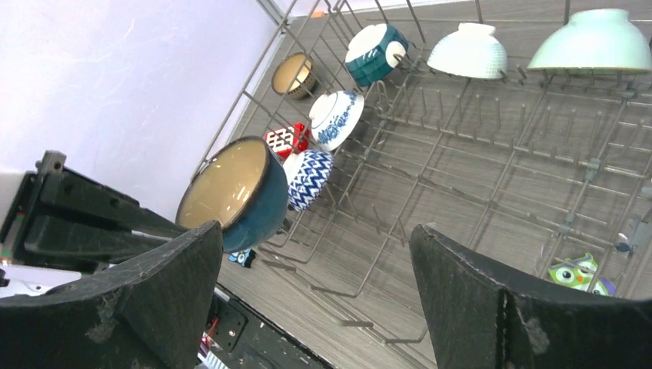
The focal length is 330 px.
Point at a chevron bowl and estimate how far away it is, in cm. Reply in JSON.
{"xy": [308, 164], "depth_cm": 52.7}
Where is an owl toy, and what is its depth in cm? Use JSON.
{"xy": [569, 276], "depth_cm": 38.4}
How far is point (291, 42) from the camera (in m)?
0.884
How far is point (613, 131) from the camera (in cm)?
42.6
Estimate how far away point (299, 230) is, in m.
0.636
